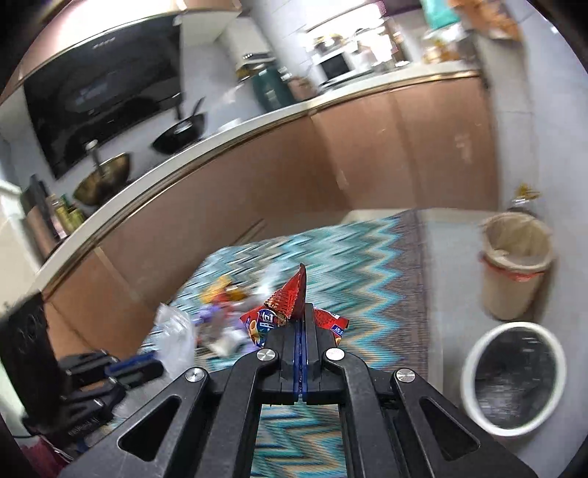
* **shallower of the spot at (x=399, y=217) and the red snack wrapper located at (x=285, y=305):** The red snack wrapper located at (x=285, y=305)
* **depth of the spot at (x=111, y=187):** 647 millimetres
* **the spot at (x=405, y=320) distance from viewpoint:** 244 millimetres
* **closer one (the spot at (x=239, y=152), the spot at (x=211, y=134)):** The spot at (x=239, y=152)
